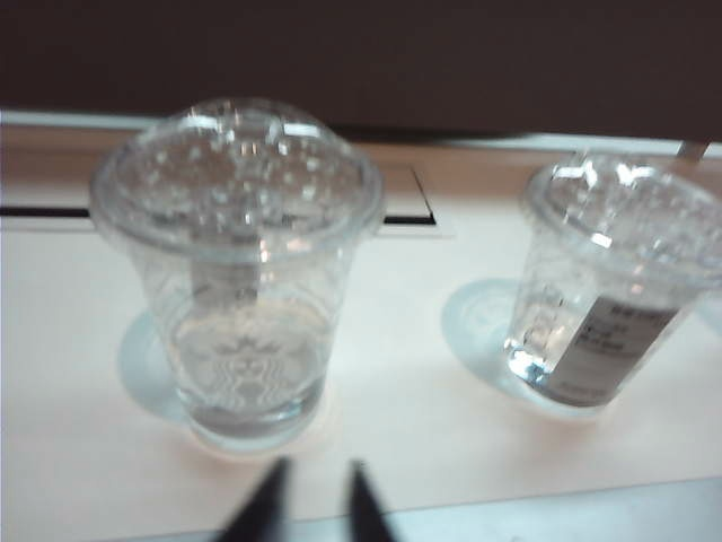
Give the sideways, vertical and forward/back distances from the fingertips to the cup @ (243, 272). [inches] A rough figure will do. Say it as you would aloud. one inch to the left / zero inches up / three inches forward
